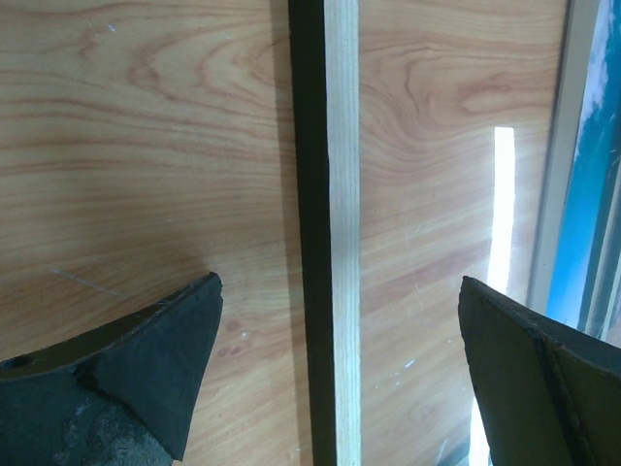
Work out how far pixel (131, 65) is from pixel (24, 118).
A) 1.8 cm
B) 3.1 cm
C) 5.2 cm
B
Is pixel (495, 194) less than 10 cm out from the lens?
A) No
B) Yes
A
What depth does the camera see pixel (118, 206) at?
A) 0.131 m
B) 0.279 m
A
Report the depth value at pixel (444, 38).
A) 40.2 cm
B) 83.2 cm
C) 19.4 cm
C
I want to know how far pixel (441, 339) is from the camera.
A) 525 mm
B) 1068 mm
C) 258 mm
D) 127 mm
C
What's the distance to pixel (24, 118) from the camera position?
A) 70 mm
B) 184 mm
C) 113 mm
C
